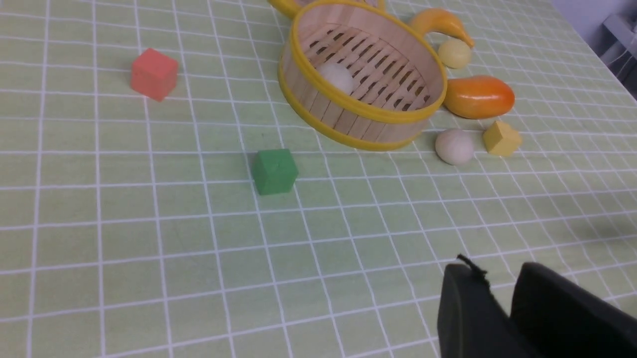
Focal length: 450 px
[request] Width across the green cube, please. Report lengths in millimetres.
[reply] 51mm
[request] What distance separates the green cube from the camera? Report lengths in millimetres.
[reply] 476mm
